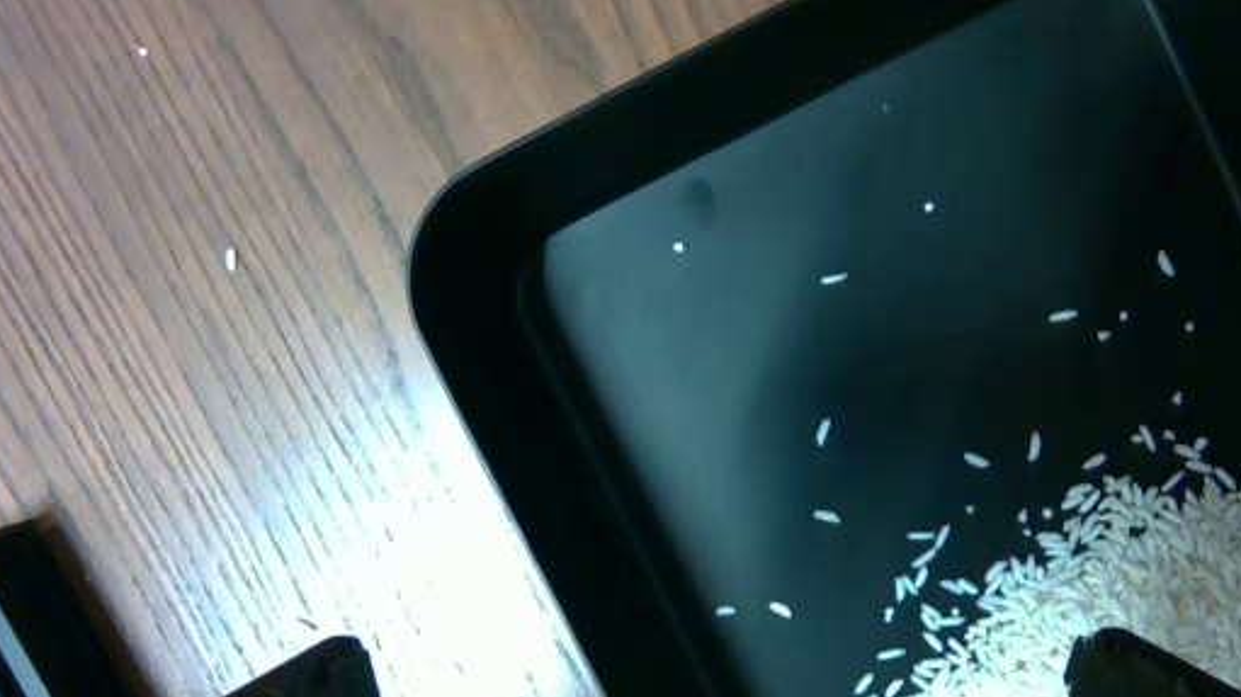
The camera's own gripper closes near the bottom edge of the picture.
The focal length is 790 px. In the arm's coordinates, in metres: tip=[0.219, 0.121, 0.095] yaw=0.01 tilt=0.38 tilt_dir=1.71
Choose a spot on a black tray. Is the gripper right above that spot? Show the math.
Black tray: at (1125, 108)
Where the gripper would land: (734, 501)
Error right in the image ≈ 0.089 m
Error up in the image ≈ 0.094 m
Image right, in the arm's axes = (cos(yaw), sin(yaw)) = (cos(0.01), sin(0.01)) = (1.000, 0.010)
Image up, in the arm's axes = (-sin(yaw), cos(yaw)) = (-0.010, 1.000)
Move = error right × image right + error up × image up = 0.089 × (1.000, 0.010) + 0.094 × (-0.010, 1.000) = (0.088, 0.095) m
Goal = tip + move = (0.219, 0.121) + (0.088, 0.095) = (0.307, 0.216) m
Length of the move = √(0.088² + 0.095²) = 0.129 m
Lined up (within 0.02 m)? 0.129 ≥ 0.02, so no
